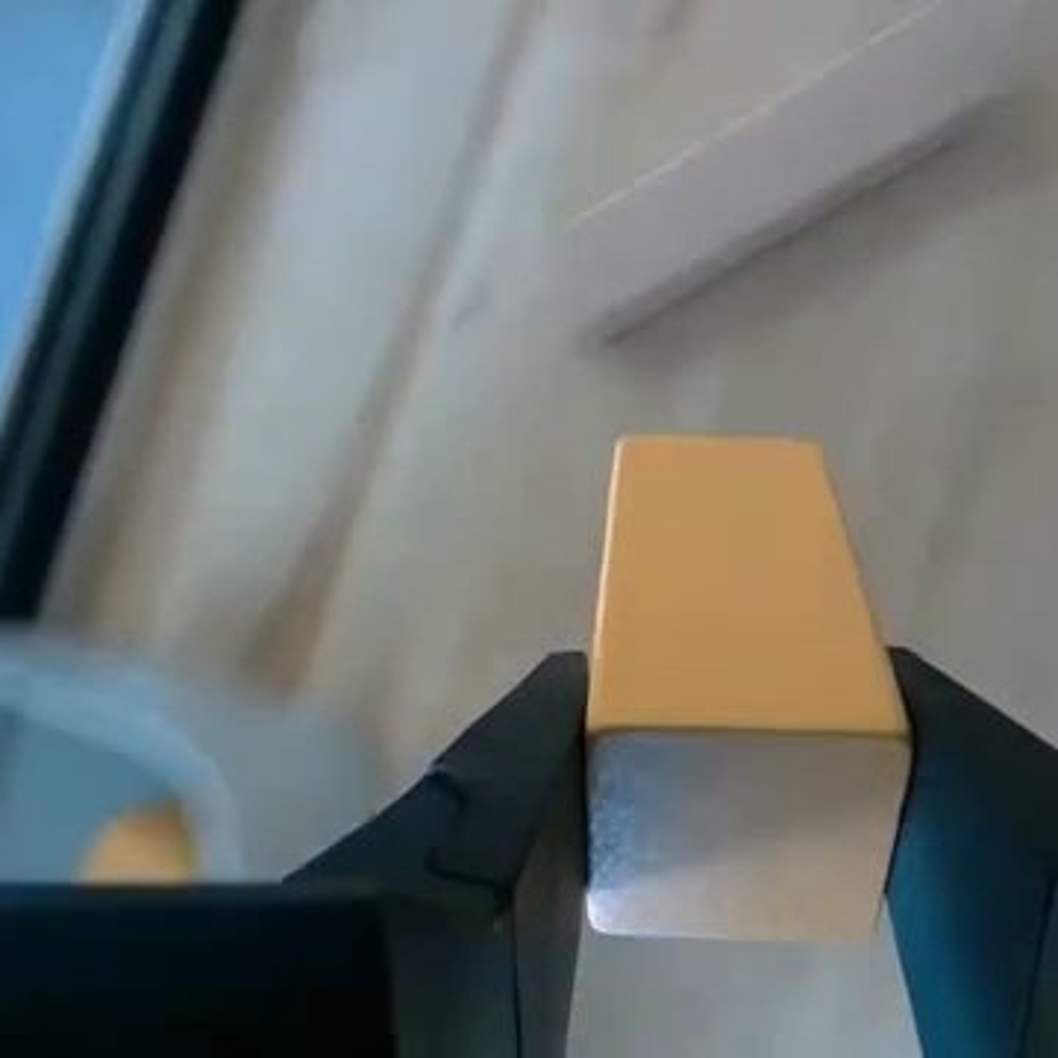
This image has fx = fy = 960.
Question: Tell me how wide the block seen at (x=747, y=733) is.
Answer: approx. 0.029 metres

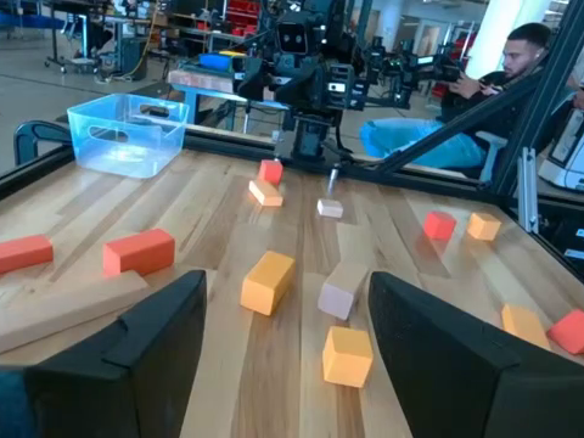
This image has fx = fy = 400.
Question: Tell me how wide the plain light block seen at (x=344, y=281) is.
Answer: approx. 0.030 metres

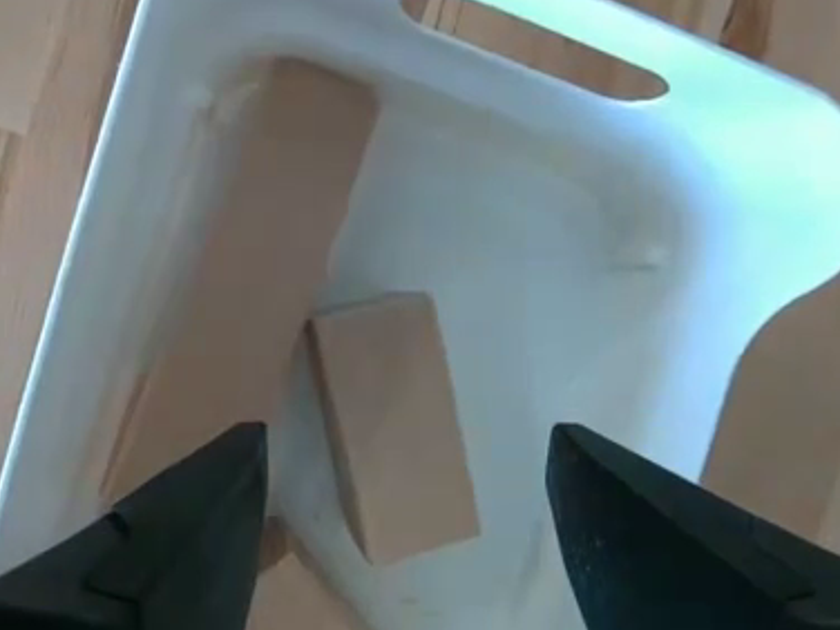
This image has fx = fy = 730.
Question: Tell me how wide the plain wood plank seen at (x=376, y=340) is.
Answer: approx. 0.032 metres

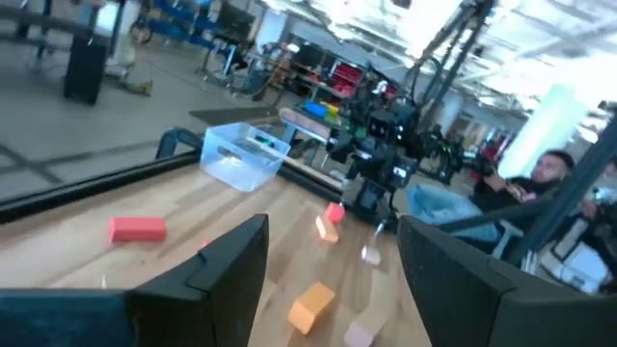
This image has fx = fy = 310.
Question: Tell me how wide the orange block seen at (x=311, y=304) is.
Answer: approx. 0.031 metres

